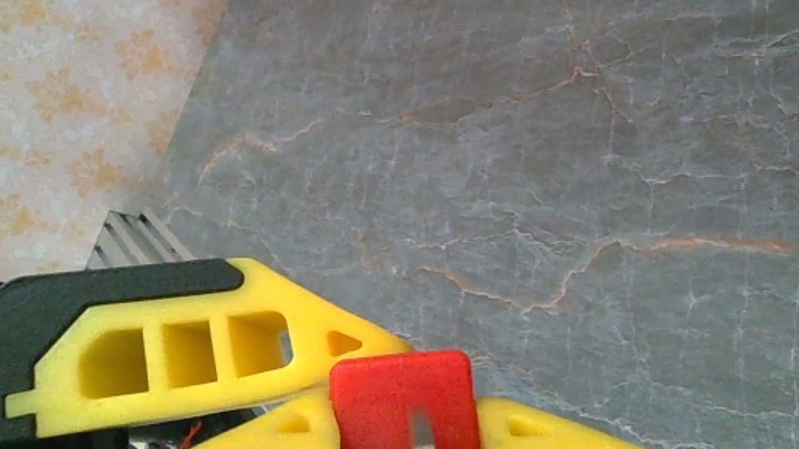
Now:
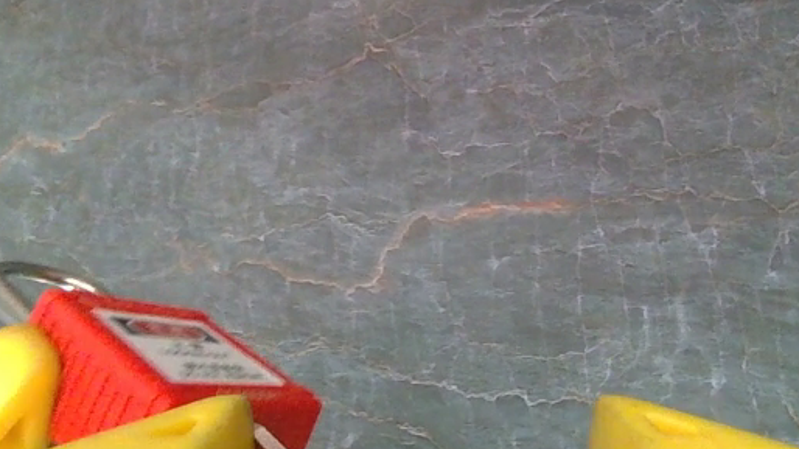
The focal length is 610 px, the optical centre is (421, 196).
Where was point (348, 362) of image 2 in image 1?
[514, 382]
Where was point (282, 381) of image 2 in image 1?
moved
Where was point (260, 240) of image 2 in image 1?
[441, 248]
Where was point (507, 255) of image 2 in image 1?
[708, 293]
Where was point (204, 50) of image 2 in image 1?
[414, 67]
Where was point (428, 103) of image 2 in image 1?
[635, 128]
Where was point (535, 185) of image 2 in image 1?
[750, 222]
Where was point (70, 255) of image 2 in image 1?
[264, 243]
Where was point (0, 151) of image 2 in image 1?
[222, 146]
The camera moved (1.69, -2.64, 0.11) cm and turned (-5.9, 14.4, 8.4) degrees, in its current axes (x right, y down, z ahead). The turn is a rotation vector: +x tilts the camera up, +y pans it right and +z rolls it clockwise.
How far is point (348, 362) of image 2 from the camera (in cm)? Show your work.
In image 1: (514, 382)
Lens distortion: small
Corrected for the turn = (514, 382) rotated by (5.9, -14.4, -8.4) degrees = (381, 310)
Parallax in y = 310 - 362 = -52 px
Pixels from centre = 310 - 196 = 114 px
Depth = (focal length × move down - pixels from centre × move ahead) / parallax = (610 × (-2.64) - 114 × 0.11) / (-52) = (-1610.4 - 12.54) / (-52) = -1622.94 / (-52) = 31.2 cm
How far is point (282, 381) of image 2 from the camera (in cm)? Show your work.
In image 1: it moved, so can't triangulate
Depth by eye ≈ 11.9 cm
